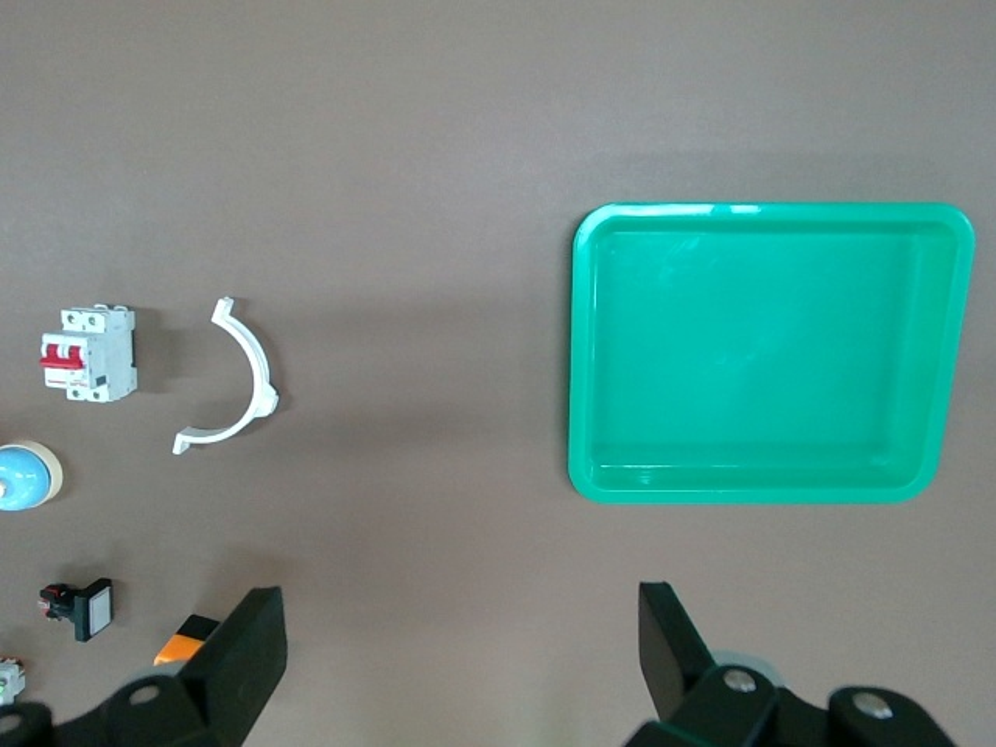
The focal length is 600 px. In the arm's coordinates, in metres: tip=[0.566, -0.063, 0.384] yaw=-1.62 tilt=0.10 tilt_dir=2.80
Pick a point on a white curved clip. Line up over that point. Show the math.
White curved clip: at (265, 396)
Spot straight below the gripper: (497, 352)
Offset right in the image ≈ -0.207 m
Offset up in the image ≈ -0.033 m
Image right, in the arm's axes = (cos(yaw), sin(yaw)) = (cos(-1.62), sin(-1.62)) = (-0.049, -0.999)
Image up, in the arm's axes = (-sin(yaw), cos(yaw)) = (0.999, -0.049)
Move = offset right × image right + offset up × image up = -0.207 × (-0.049, -0.999) + (-0.033) × (0.999, -0.049) = (-0.023, 0.208) m
Goal = tip + move = (0.566, -0.063) + (-0.023, 0.208) = (0.543, 0.145) m
Length of the move = √((-0.023)² + 0.208²) = 0.209 m
Lined up before moving (within 0.02 m)? 0.209 ≥ 0.02, so no
